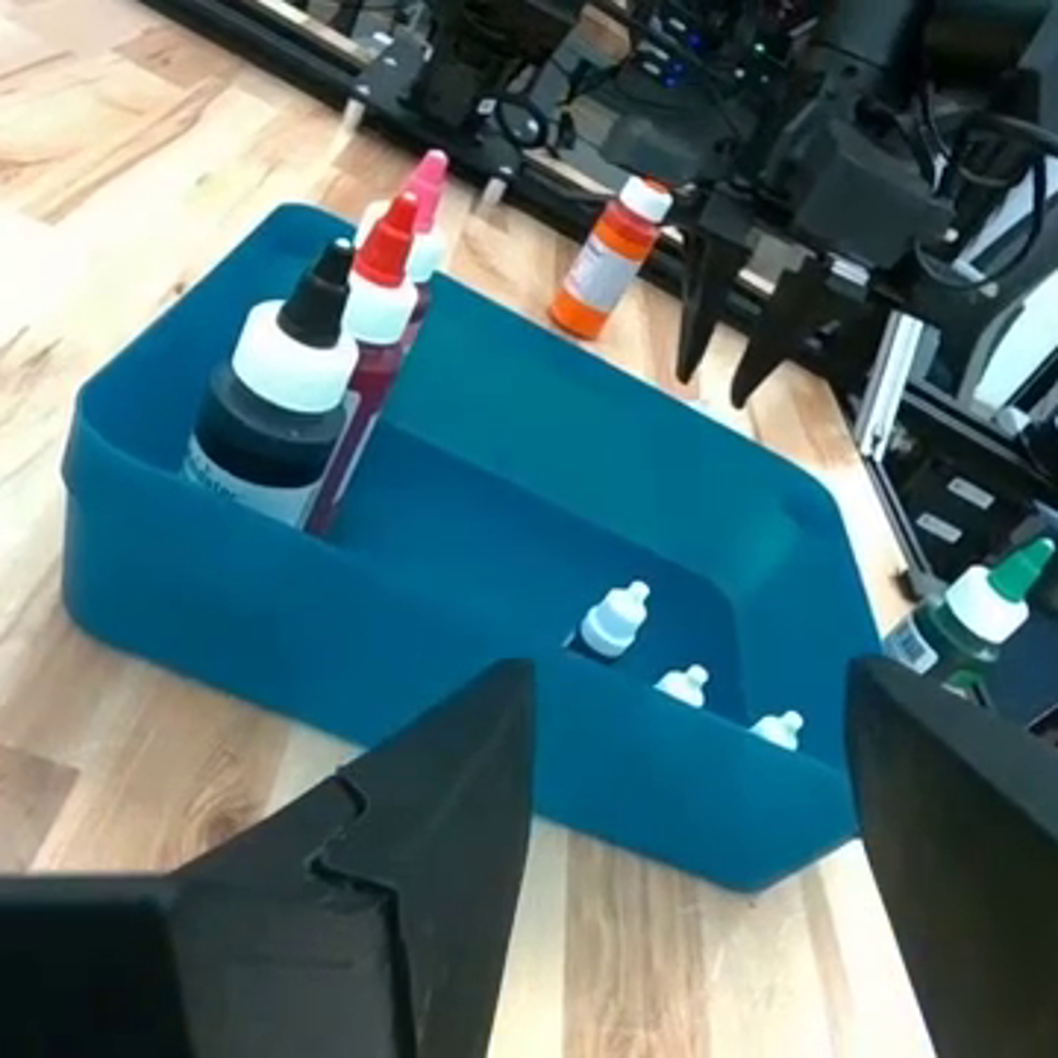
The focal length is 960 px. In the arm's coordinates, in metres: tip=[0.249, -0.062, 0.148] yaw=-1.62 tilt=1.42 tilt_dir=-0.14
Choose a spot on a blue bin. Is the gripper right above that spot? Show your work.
Blue bin: pixel (551, 486)
Going straight down, the gripper lands: below the image
Offset right in the image: about 0.031 m
Offset up in the image: about 0.294 m
Image right, in the arm's axes = (cos(yaw), sin(yaw)) = (cos(-1.62), sin(-1.62)) = (-0.049, -0.999)
Image up, in the arm's axes = (-sin(yaw), cos(yaw)) = (0.999, -0.049)
Move = offset right * image right + offset up * image up = 0.031 * (-0.049, -0.999) + 0.294 * (0.999, -0.049) = (0.292, -0.045) m
New position = tip + move = (0.249, -0.062) + (0.292, -0.045) = (0.541, -0.107) m
Length of the move = sqrt(0.292^2 + (-0.045)^2) = 0.295 m
Lined up (within 0.02 m)? 0.295 >= 0.02, so no
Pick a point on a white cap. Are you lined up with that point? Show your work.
White cap: pixel (295, 377)
Going straight down, the gripper lands: below the image
Offset right in the image: about -0.069 m
Offset up in the image: about 0.131 m
Image right, in the arm's axes = (cos(yaw), sin(yaw)) = (cos(-1.62), sin(-1.62)) = (-0.049, -0.999)
Image up, in the arm's axes = (-sin(yaw), cos(yaw)) = (0.999, -0.049)
Move = offset right * image right + offset up * image up = -0.069 * (-0.049, -0.999) + 0.131 * (0.999, -0.049) = (0.134, 0.063) m
New position = tip + move = (0.249, -0.062) + (0.134, 0.063) = (0.383, 0.001) m
Length of the move = sqrt(0.134^2 + 0.063^2) = 0.148 m
Lined up (within 0.02 m)? 0.148 >= 0.02, so no
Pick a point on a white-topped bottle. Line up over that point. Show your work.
White-topped bottle: pixel (615, 630)
Going straight down, the gripper lands: below the image
Offset right in the image: about 0.051 m
Offset up in the image: about 0.175 m
Image right, in the arm's axes = (cos(yaw), sin(yaw)) = (cos(-1.62), sin(-1.62)) = (-0.049, -0.999)
Image up, in the arm's axes = (-sin(yaw), cos(yaw)) = (0.999, -0.049)
Move = offset right * image right + offset up * image up = 0.051 * (-0.049, -0.999) + 0.175 * (0.999, -0.049) = (0.172, -0.060) m
New position = tip + move = (0.249, -0.062) + (0.172, -0.060) = (0.421, -0.122) m
Length of the move = sqrt(0.172^2 + (-0.060)^2) = 0.182 m
Already lined up (within 0.02 m)? 0.182 >= 0.02, so no
